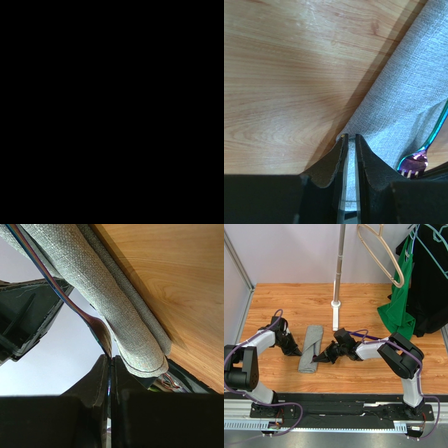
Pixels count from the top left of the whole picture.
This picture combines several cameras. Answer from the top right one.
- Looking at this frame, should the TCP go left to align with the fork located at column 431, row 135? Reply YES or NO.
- NO
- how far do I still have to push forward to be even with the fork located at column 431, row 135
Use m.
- Approx. 0.025 metres
